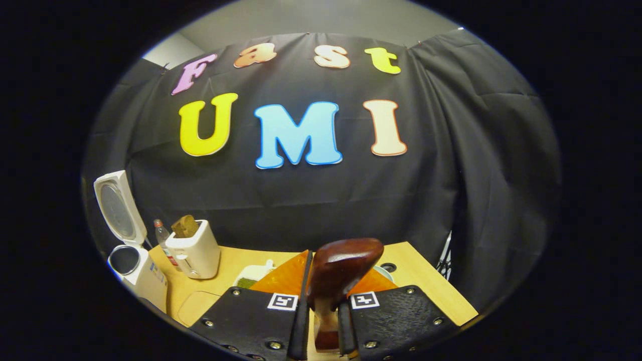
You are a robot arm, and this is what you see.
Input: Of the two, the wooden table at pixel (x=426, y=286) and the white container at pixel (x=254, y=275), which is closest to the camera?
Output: That's the wooden table.
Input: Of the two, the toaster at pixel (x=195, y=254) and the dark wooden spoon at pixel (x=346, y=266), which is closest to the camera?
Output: That's the dark wooden spoon.
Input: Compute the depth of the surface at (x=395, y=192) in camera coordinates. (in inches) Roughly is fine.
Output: Maybe 24in.
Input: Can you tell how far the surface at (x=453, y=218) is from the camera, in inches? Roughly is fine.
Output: It's about 22in away.
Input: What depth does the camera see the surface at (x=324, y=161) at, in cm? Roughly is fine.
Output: Estimated at 60cm.
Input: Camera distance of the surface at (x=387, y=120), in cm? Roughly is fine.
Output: About 60cm from the camera.
